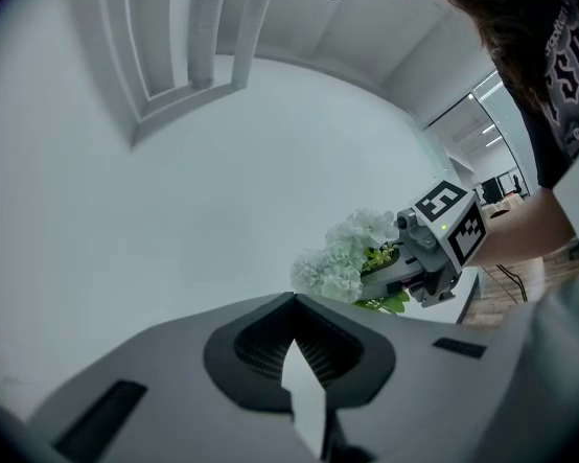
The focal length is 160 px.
Length of the straight line joining the flowers @ 344,256 and the point at 317,206? Measure in cm. 47.4 centimeters
Length of the straight line joining the point at 197,145 and the point at 322,157? Measure in cm. 53.7 centimeters
Length of the straight line joining the point at 241,165 and the point at 418,245? Measure in cm. 57.3 centimeters
